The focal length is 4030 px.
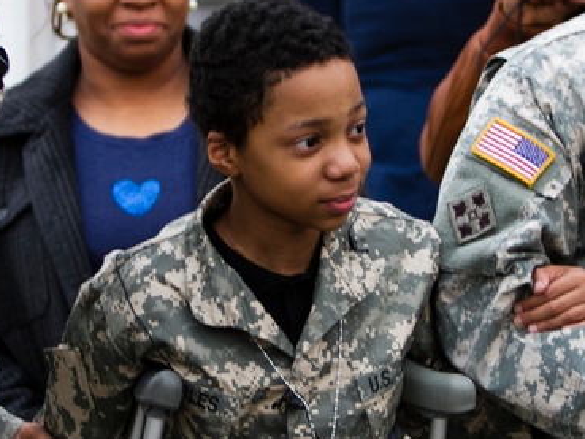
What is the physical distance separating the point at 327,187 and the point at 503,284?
35 centimetres

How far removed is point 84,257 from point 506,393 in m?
1.49

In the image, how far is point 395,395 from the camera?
21.2ft

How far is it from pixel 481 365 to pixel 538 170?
327mm

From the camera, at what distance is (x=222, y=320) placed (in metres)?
6.26

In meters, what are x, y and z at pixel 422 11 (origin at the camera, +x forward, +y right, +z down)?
(9.99, 0.32, -0.51)

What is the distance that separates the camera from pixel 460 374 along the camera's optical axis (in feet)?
21.3

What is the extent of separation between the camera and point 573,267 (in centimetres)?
647

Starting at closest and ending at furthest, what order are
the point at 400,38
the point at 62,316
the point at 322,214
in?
the point at 322,214 → the point at 62,316 → the point at 400,38

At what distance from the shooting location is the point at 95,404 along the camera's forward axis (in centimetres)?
644

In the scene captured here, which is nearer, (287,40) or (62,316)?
(287,40)

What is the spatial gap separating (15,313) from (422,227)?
1284 mm

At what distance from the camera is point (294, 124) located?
20.8 ft

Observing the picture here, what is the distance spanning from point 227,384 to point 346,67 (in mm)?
573

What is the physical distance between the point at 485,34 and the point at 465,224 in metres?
1.38

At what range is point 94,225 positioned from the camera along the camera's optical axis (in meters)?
7.75

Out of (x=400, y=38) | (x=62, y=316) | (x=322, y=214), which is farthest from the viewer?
(x=400, y=38)

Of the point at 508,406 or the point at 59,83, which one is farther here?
the point at 59,83

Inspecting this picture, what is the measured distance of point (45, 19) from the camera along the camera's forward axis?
11945mm

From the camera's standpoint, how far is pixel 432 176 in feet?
26.3

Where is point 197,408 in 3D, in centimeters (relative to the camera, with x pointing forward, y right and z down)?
(629, -15, 29)

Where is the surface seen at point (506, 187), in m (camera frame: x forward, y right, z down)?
(6.42, 0.34, -0.05)

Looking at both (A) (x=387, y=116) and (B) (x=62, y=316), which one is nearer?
(B) (x=62, y=316)
